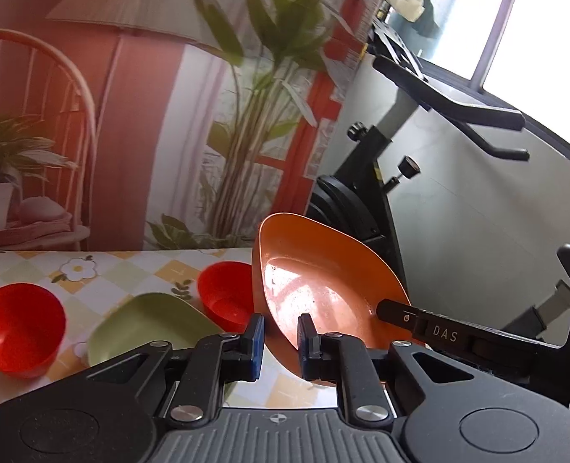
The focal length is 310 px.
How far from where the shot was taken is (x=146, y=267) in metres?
0.448

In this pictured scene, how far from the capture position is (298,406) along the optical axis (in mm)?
336

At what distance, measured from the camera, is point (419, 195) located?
0.986 meters

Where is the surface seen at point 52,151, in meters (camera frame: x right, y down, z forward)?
(-0.368, -0.134, 0.389)

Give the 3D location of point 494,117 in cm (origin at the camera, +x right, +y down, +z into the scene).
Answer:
(33.0, -18.3, 39.2)

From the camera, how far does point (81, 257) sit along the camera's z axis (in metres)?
0.409

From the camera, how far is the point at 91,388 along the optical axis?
59 millimetres

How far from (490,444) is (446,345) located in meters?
0.137

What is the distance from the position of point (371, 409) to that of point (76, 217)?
591 mm

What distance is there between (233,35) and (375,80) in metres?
0.744

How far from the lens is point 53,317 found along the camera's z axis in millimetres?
267

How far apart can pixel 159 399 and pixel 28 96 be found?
18.75 inches

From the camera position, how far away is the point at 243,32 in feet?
1.517

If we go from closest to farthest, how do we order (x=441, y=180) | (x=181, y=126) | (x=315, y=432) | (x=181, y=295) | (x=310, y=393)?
(x=315, y=432), (x=310, y=393), (x=181, y=295), (x=181, y=126), (x=441, y=180)

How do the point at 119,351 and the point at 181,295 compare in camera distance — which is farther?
the point at 181,295

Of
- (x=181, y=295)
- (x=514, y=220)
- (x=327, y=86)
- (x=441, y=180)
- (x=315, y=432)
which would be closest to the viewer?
(x=315, y=432)

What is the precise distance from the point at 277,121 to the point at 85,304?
489 mm

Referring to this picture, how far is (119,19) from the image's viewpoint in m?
0.324

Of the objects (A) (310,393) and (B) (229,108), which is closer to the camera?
(A) (310,393)

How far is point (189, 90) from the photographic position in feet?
1.559

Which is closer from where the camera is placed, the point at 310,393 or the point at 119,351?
the point at 119,351

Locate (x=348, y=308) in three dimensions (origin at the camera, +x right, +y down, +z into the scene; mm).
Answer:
(51, 62, 246)

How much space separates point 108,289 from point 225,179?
339 mm
